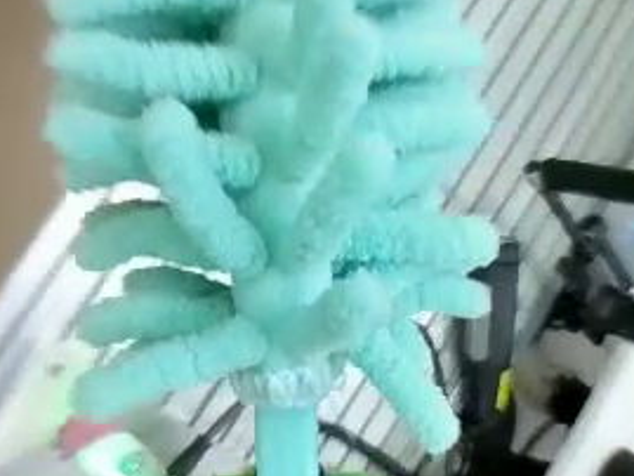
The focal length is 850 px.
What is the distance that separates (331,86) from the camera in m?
0.10

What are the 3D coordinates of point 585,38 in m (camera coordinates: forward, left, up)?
(0.770, -0.253, 0.191)

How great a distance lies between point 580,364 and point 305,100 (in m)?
0.73

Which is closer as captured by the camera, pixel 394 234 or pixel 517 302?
pixel 394 234

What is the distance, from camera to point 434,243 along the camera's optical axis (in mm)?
120

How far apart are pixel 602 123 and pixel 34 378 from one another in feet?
1.92

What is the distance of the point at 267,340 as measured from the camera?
0.366 ft

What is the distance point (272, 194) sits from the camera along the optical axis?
0.11 m

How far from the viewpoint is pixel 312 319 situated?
0.11 meters

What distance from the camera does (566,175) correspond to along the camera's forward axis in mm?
581

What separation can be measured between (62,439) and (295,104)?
1.457 ft

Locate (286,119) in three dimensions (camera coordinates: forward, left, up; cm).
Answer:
(10.4, 0.4, 1.5)

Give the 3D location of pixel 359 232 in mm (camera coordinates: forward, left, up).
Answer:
(116, -6, 1)

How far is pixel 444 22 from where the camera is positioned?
122 millimetres

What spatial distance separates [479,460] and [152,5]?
0.71 meters

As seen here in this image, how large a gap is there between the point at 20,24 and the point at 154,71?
243 millimetres

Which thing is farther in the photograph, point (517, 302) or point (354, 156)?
point (517, 302)

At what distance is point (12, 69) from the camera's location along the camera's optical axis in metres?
0.32

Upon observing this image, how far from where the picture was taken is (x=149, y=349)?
0.11 meters

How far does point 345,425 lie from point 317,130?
22.48 inches
